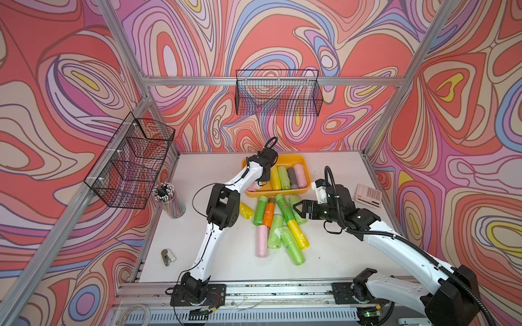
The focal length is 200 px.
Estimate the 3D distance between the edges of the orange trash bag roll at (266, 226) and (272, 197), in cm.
14.1
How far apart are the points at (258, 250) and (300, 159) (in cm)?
53.3
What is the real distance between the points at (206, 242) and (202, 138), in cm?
70.8
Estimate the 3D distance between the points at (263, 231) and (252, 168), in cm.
30.3
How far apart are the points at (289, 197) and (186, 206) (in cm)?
51.8
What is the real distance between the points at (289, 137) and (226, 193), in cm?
66.1
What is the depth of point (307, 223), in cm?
93.6
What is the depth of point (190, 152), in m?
1.253
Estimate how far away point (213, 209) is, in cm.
64.1
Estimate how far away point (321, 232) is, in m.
0.911
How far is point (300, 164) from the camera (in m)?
1.104
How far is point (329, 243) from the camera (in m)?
0.896
